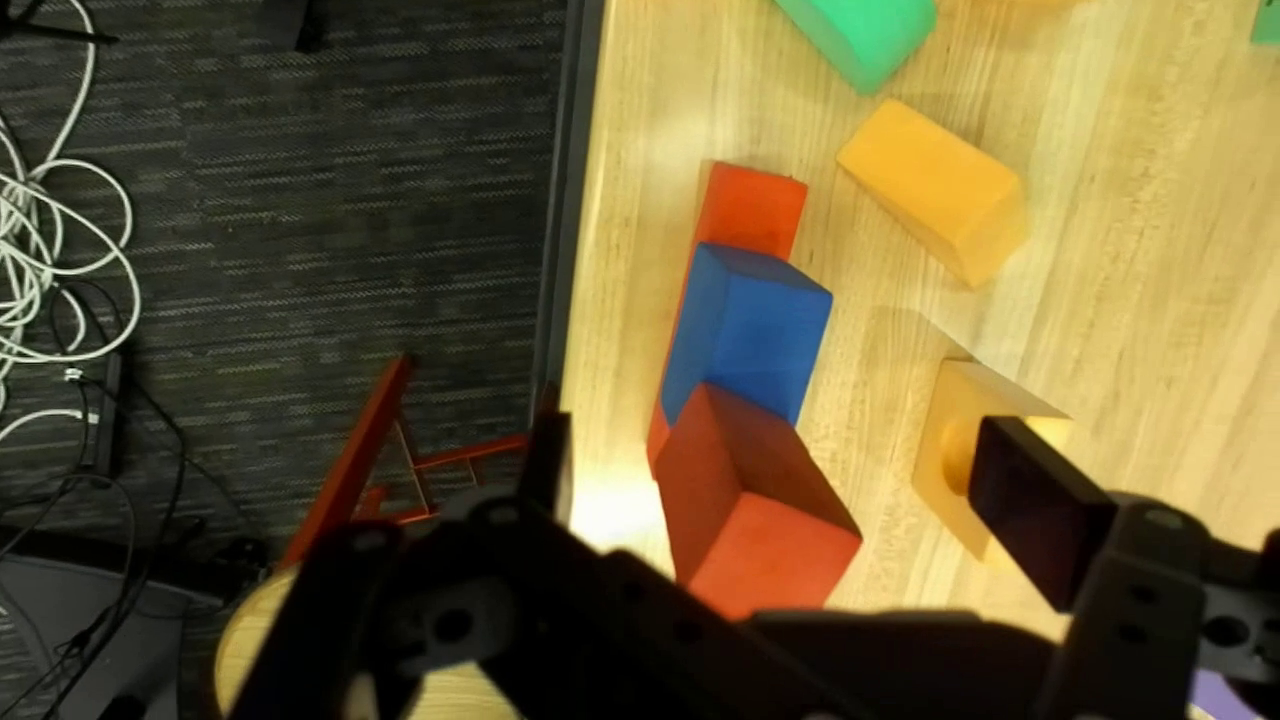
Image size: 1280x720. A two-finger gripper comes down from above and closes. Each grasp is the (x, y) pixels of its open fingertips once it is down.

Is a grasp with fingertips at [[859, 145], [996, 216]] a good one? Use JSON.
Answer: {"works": false, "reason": "slips"}

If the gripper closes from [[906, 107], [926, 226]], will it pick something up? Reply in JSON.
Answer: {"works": false, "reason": "finger_hits_object"}

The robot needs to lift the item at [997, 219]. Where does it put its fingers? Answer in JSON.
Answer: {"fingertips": [[906, 256], [1000, 152]]}

